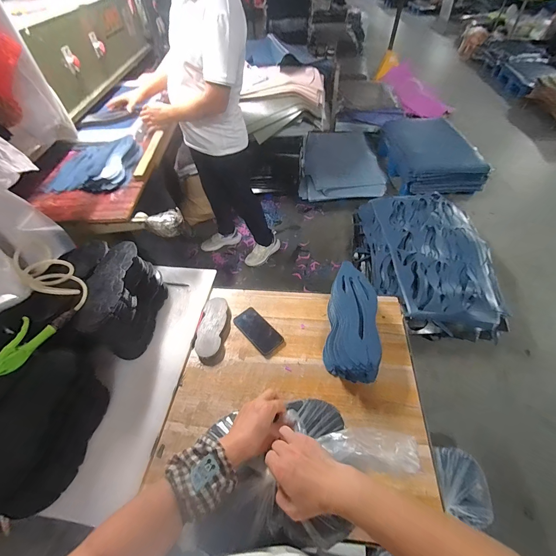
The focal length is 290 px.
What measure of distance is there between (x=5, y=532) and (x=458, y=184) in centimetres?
296.1

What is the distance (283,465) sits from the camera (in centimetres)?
39.7

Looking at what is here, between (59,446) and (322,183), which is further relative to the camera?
(322,183)

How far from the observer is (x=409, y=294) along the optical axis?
1467mm

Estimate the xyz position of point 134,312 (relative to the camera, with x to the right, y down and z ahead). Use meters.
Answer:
(-0.374, 0.091, 0.760)

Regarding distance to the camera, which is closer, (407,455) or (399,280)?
(407,455)

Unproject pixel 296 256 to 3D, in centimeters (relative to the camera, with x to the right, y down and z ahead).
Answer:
(13.4, -15.8, 209.1)

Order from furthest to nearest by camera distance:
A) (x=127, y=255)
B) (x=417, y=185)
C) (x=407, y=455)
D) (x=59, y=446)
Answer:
1. (x=417, y=185)
2. (x=127, y=255)
3. (x=59, y=446)
4. (x=407, y=455)

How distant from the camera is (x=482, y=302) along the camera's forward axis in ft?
4.54

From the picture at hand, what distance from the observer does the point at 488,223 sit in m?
2.08

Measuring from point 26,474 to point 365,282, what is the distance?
2.832 feet

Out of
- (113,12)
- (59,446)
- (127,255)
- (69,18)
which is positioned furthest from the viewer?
(113,12)

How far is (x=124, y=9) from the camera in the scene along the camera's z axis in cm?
172.5

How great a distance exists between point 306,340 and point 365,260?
1018mm

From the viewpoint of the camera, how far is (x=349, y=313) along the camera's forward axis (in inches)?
30.65

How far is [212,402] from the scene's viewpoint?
29.38 inches

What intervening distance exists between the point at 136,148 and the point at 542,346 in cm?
224.8

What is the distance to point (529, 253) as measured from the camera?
184.4cm

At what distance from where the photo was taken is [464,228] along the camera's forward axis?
5.846 feet

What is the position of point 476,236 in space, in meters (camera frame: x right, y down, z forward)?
(1.192, -0.252, 1.745)

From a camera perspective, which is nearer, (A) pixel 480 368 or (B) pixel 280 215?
(A) pixel 480 368

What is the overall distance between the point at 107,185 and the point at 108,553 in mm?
1024

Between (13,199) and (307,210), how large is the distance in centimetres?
204.4
